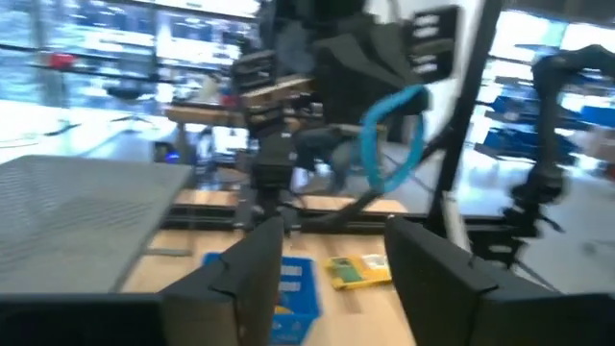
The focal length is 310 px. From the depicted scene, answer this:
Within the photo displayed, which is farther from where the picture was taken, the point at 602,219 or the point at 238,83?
the point at 602,219

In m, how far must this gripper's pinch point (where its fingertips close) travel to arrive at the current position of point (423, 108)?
0.098

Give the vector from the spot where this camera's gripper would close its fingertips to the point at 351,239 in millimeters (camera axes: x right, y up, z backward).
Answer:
(74, -109, -518)

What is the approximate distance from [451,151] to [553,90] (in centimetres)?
22.5

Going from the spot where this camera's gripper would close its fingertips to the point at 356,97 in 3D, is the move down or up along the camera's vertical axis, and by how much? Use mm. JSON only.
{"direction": "up", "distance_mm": 71}

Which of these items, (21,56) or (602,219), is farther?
(21,56)

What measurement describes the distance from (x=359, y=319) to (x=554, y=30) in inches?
209.56

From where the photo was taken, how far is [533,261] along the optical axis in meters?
2.319

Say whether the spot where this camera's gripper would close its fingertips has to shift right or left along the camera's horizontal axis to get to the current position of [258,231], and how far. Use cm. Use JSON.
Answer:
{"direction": "left", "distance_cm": 2.5}

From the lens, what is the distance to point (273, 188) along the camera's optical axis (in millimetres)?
601

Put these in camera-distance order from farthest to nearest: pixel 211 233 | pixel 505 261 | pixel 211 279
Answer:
pixel 505 261 > pixel 211 233 > pixel 211 279

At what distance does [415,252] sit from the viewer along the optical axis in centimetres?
8.2

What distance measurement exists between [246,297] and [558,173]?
0.804m

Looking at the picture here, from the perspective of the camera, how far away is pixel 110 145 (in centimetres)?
337.3

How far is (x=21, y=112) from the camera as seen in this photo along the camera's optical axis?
11.804ft

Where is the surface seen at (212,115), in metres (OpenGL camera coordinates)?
(-0.579, 0.360, -1.860)

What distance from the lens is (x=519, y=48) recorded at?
4.157m

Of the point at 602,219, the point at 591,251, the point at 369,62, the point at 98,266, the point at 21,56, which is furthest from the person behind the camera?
the point at 21,56

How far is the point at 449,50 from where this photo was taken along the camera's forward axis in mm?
248

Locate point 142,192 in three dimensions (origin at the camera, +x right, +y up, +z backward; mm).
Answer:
(-199, -20, -369)

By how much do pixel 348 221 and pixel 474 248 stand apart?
30.3cm

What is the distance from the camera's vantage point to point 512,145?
406.4cm

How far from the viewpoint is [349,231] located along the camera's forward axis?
650 mm

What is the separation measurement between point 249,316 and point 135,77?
437.9 centimetres

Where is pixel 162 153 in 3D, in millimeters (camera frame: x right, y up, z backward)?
(-1188, 184, -2511)
